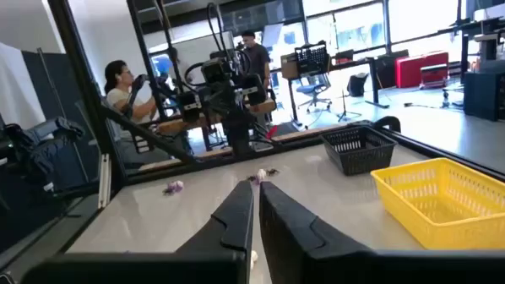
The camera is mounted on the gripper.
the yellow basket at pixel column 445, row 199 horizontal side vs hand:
Right
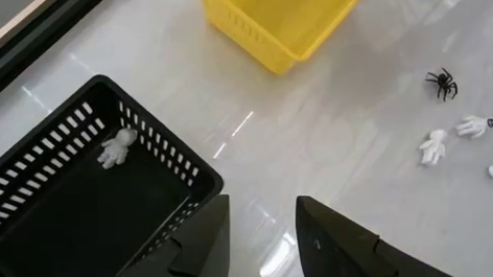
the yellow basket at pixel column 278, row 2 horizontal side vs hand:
Right
